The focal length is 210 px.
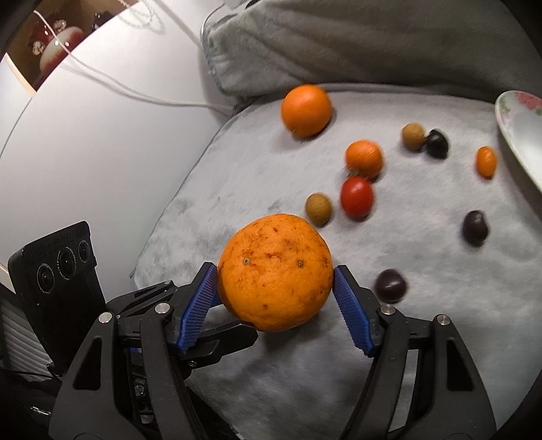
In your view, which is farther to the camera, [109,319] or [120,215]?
[120,215]

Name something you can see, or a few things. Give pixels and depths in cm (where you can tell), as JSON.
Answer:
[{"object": "small tangerine", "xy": [365, 158], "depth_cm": 16.1}, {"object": "white floral plate", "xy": [518, 131]}, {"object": "kumquat", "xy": [486, 161]}, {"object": "large speckled orange", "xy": [274, 271], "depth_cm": 9.9}, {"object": "red tomato", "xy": [356, 196], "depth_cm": 15.3}, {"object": "white cable", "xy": [119, 85]}]

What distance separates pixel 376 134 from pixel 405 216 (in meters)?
0.107

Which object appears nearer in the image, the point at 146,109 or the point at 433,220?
the point at 433,220

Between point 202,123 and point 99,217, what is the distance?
0.938ft

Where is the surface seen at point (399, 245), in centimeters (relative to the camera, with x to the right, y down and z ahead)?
(9.6, 2.4, 13.5)

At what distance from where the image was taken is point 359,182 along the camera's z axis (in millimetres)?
154

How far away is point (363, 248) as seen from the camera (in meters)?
0.150

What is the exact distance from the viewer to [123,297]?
0.145 m

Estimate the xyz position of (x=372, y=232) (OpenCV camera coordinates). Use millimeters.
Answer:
(80, 15, 153)

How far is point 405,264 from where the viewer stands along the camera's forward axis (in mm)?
126

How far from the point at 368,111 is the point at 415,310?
0.761 ft

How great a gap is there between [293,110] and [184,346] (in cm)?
24.8

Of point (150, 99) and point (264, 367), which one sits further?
point (150, 99)

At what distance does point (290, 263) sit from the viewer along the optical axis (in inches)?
3.96

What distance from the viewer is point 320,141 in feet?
0.792

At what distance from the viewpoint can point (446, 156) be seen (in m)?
0.140

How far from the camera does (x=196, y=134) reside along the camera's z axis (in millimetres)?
400
